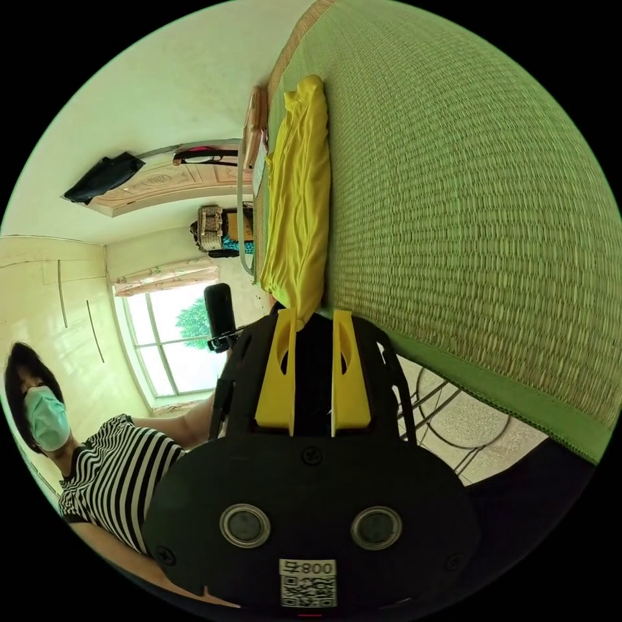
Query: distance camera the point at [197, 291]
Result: Somewhere near 334.6 cm.
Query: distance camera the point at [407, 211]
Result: Somewhere near 13.3 cm.
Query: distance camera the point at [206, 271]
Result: Somewhere near 314.3 cm.
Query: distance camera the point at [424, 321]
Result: Somewhere near 13.3 cm.
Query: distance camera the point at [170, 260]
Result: Somewhere near 282.1 cm.
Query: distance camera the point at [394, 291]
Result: Somewhere near 15.9 cm.
